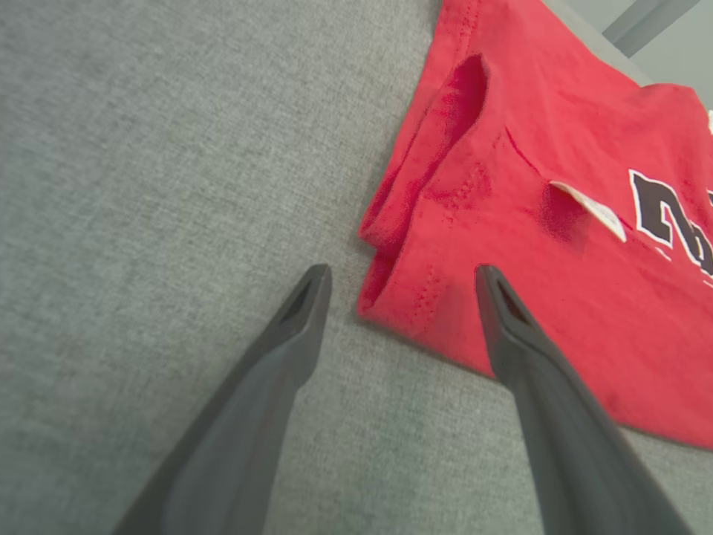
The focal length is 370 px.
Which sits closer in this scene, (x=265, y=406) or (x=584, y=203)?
(x=265, y=406)

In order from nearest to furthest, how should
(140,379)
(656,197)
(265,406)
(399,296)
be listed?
(265,406) → (140,379) → (399,296) → (656,197)

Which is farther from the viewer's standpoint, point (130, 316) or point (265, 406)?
point (130, 316)

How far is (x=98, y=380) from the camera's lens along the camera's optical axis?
0.288ft

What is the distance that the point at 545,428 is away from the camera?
6.6 centimetres

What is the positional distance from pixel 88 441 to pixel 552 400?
10.0 cm

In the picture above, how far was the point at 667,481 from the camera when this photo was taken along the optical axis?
0.139m

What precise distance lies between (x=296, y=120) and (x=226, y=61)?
0.097ft

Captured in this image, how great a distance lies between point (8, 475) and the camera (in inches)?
3.13

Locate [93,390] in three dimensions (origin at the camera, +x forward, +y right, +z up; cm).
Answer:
(8.7, -6.0, -2.8)

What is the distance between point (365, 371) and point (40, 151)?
0.103 meters

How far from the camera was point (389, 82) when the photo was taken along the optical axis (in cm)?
14.3

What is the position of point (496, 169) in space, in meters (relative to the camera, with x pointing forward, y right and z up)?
(0.143, 0.058, 0.040)

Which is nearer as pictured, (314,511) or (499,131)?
(314,511)

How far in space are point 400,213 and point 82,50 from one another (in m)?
0.105

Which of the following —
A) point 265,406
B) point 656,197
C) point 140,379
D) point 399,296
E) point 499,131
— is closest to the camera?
point 265,406

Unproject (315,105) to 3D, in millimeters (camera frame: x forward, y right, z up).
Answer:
(126, -14, 57)

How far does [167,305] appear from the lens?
96 millimetres

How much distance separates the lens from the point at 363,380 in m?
0.108

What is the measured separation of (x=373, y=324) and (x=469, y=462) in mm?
54

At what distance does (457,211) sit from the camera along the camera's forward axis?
0.130 meters

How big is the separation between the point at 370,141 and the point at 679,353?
166mm

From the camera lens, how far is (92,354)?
8.8 centimetres
